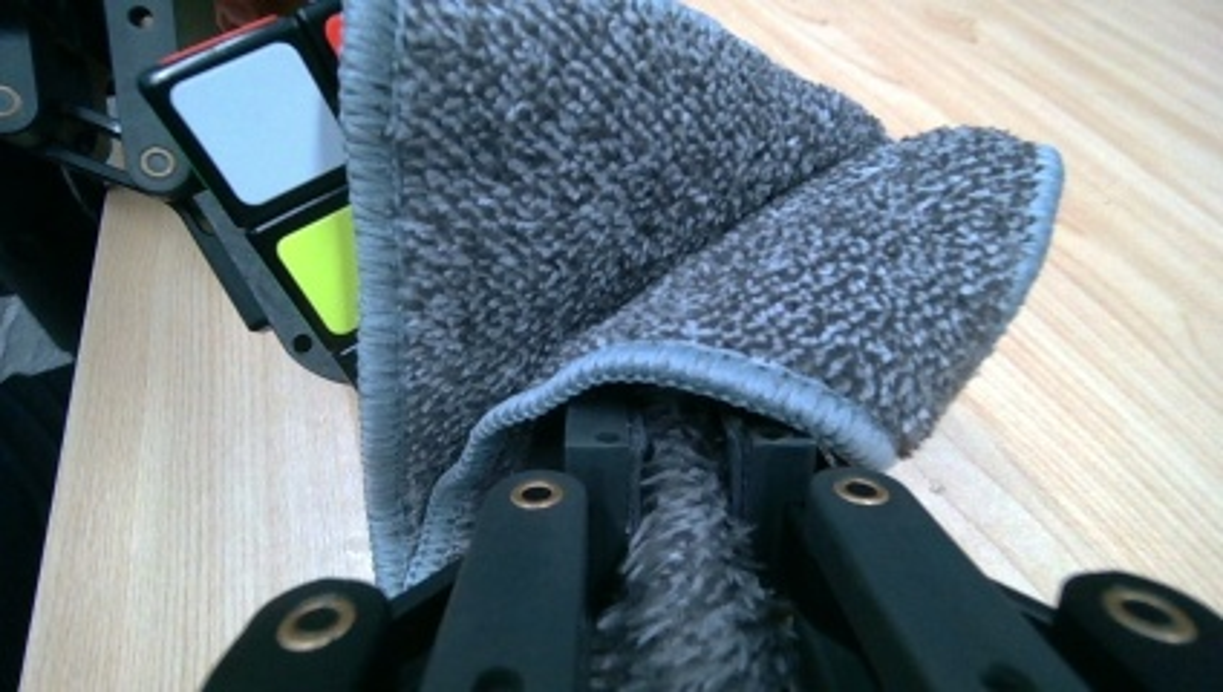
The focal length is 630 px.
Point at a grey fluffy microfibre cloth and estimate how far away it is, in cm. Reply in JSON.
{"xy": [650, 220], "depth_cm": 9.1}
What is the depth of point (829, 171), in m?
0.102
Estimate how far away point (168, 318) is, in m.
0.215
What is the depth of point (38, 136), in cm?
10.0
